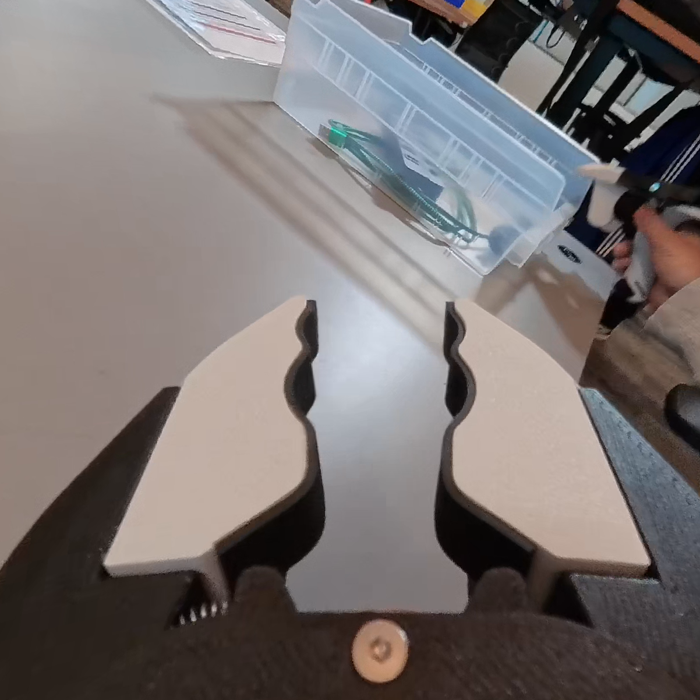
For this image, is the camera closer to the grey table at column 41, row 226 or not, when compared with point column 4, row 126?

Yes

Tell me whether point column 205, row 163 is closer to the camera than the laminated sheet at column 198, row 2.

Yes

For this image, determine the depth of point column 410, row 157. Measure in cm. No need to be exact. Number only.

39

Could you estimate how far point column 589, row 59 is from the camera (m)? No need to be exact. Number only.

1.43

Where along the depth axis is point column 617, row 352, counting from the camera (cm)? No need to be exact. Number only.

224

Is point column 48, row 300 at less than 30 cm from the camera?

Yes

